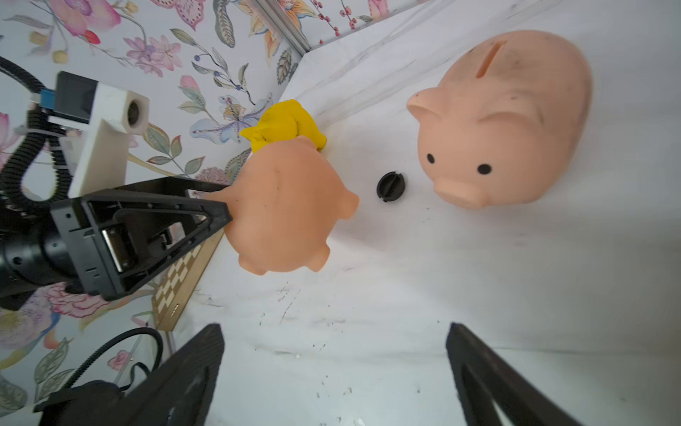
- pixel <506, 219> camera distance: 7.6 in
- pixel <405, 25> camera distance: 15.2 in
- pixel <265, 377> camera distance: 11.3 in
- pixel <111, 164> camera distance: 7.2 in
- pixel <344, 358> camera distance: 9.2 in
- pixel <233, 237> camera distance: 7.2 in
